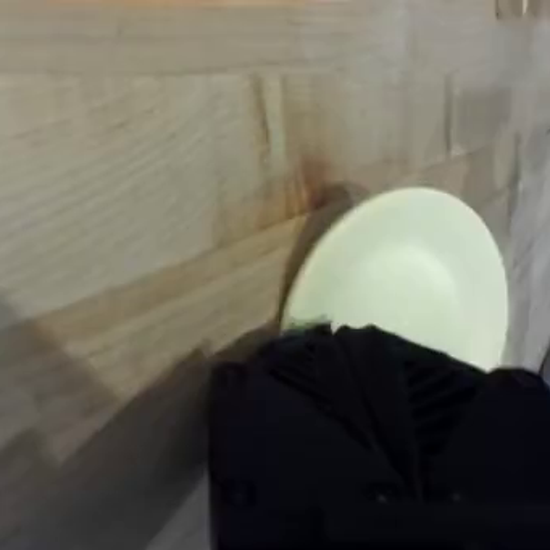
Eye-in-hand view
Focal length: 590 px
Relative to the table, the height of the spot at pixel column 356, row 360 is 5 centimetres.
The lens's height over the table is 9 centimetres.
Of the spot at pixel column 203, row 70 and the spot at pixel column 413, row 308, the spot at pixel column 413, row 308 is higher.
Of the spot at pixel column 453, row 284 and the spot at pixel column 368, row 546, the spot at pixel column 453, row 284 is lower.
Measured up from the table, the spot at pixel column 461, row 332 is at 5 centimetres.
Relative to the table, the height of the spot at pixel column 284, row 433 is 5 centimetres.
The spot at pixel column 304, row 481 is 5 centimetres above the table.
